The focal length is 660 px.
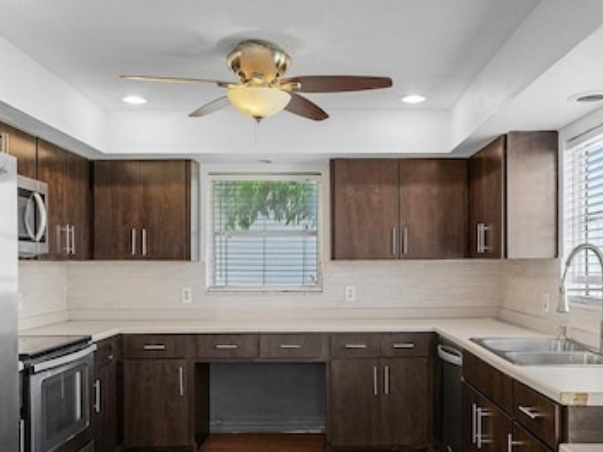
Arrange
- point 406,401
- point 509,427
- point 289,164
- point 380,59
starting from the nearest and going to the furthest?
point 509,427 → point 380,59 → point 406,401 → point 289,164

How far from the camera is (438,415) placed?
431 cm

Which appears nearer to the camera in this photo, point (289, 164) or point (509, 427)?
point (509, 427)

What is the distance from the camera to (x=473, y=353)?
11.2 feet

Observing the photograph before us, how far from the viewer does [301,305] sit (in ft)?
16.7

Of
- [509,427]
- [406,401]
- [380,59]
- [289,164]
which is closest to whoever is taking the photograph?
[509,427]

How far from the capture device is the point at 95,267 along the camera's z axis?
5011 millimetres

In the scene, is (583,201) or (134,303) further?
(134,303)

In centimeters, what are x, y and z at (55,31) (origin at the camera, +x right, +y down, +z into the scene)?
(-113, -89, 304)

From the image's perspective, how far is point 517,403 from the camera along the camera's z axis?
260cm

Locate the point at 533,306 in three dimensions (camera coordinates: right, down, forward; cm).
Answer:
(151, 53, 433)

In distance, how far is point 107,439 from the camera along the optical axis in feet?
13.5

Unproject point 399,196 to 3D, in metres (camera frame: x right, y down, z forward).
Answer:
(0.71, -0.21, 4.84)

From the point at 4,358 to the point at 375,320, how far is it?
3.05 m

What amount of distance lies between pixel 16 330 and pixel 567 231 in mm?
3034

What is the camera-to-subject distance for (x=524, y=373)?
251 centimetres

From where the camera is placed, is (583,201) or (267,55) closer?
(267,55)

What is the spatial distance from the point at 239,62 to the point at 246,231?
2178 mm

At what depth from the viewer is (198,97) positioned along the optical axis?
419 cm

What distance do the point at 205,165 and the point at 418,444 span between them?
8.47 feet

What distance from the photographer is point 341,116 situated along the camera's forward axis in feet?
15.3

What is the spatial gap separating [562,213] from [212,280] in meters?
2.58

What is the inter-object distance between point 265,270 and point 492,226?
1.78 m
